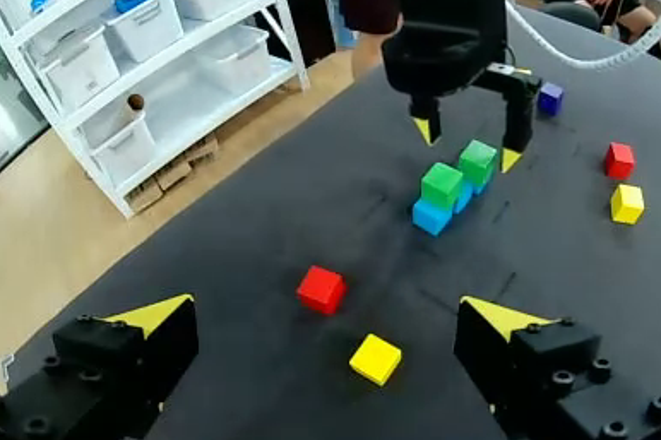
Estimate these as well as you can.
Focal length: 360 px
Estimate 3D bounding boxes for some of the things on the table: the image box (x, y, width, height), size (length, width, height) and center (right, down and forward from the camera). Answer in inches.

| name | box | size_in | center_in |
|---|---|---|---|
| red cube | [298, 265, 48, 50] | [1.3, 1.3, 1.2] | [-0.2, 2.7, 12.9] |
| blue cube | [413, 199, 39, 37] | [1.4, 0.7, 1.2] | [3.9, 0.1, 13.8] |

